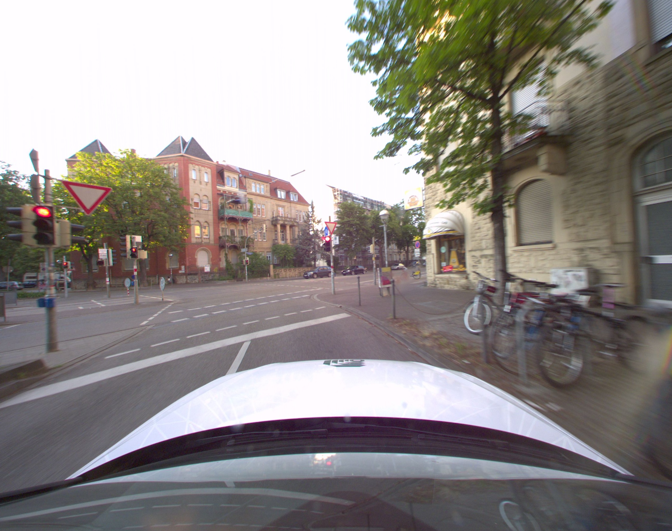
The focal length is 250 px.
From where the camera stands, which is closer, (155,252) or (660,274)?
(660,274)

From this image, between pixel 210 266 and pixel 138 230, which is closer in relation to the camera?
pixel 138 230

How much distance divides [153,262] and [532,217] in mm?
40537

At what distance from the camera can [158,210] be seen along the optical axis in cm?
2769

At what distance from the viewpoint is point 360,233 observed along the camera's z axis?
4423 cm

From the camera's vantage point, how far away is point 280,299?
1235 centimetres

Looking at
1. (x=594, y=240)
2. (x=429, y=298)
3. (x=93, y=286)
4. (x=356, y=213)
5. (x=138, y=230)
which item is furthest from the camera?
(x=356, y=213)

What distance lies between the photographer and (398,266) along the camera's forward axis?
56.4 m

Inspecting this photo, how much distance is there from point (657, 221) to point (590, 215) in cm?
110

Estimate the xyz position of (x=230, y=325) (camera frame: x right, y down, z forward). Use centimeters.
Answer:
(-307, 169, 701)

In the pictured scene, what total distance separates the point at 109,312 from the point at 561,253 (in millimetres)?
16494

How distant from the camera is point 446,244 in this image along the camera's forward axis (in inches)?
542

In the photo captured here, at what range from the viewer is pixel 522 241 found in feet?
27.8

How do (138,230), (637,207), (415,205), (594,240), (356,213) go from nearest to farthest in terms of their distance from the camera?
(637,207) → (594,240) → (415,205) → (138,230) → (356,213)

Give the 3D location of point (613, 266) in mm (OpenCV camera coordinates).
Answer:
(6516, 71, 6014)

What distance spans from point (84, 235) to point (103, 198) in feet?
113

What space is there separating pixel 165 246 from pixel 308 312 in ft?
91.0

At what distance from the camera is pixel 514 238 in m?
8.53

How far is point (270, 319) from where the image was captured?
24.6 feet

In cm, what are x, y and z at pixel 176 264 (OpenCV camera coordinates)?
(-2190, 9, 3346)

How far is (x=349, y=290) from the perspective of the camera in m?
14.9

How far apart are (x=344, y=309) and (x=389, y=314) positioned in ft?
6.90

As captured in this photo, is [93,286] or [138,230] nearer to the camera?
[138,230]
